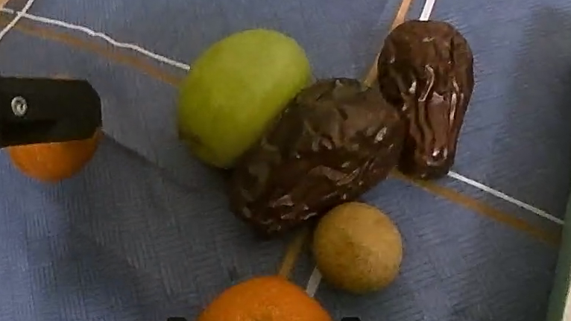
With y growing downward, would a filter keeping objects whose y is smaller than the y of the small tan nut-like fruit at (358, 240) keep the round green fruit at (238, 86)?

yes

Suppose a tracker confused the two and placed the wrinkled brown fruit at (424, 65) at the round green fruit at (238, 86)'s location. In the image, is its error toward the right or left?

left

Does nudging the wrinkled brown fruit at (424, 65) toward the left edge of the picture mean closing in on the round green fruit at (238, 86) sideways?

yes

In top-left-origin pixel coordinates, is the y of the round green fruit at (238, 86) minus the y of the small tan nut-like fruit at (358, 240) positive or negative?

negative

